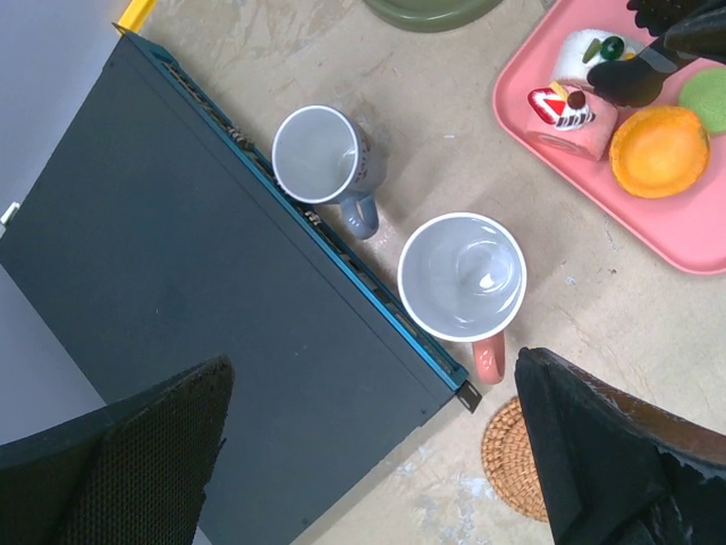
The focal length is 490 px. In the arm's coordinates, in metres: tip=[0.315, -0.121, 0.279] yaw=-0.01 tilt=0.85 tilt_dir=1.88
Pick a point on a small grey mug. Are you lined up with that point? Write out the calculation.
Small grey mug: at (328, 167)
Spot straight below the gripper: (486, 308)
Gap right in the picture ≈ -0.117 m
Gap up in the picture ≈ 0.098 m
Picture right, in the arm's axes = (cos(yaw), sin(yaw)) = (cos(-0.01), sin(-0.01)) = (1.000, -0.010)
Picture up, in the arm's axes = (-sin(yaw), cos(yaw)) = (0.010, 1.000)
Move = gap right * picture right + gap up * picture up = -0.117 * (1.000, -0.010) + 0.098 * (0.010, 1.000) = (-0.116, 0.099) m
Target = tip + move = (0.315, -0.121) + (-0.116, 0.099) = (0.199, -0.022) m
Length of the move = sqrt((-0.116)^2 + 0.099^2) = 0.153 m
Lined up (within 0.02 m)? 0.153 >= 0.02, so no
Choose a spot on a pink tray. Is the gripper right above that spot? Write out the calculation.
Pink tray: at (706, 227)
Spot straight below the gripper: (486, 308)
Gap right in the picture ≈ 0.142 m
Gap up in the picture ≈ 0.054 m
Picture right, in the arm's axes = (cos(yaw), sin(yaw)) = (cos(-0.01), sin(-0.01)) = (1.000, -0.010)
Picture up, in the arm's axes = (-sin(yaw), cos(yaw)) = (0.010, 1.000)
Move = gap right * picture right + gap up * picture up = 0.142 * (1.000, -0.010) + 0.054 * (0.010, 1.000) = (0.143, 0.053) m
Target = tip + move = (0.315, -0.121) + (0.143, 0.053) = (0.458, -0.068) m
Length of the move = sqrt(0.143^2 + 0.053^2) = 0.153 m
Lined up (within 0.02 m)? 0.153 >= 0.02, so no
